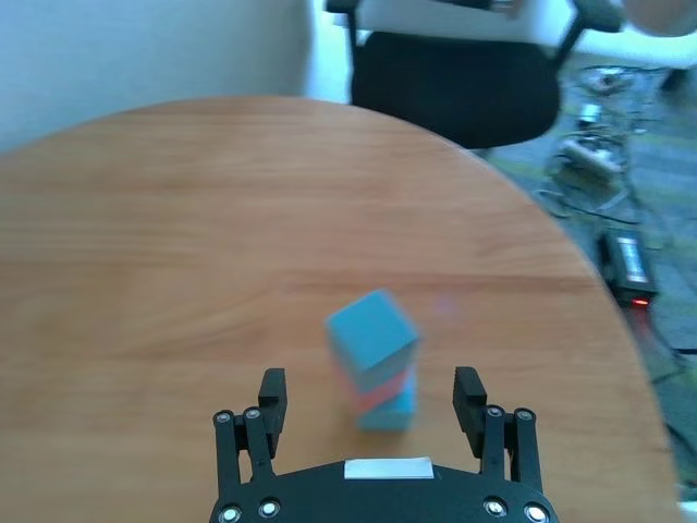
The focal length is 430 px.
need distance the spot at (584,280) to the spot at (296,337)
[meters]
Approximately 0.213 m
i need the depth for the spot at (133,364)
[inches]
Approximately 10.9 in
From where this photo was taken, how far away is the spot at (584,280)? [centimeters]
Approximately 31.2 cm
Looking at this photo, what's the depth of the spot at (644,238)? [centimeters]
Approximately 131.8 cm
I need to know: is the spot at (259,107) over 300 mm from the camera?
Yes
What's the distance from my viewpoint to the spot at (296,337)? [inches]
Approximately 11.3 in
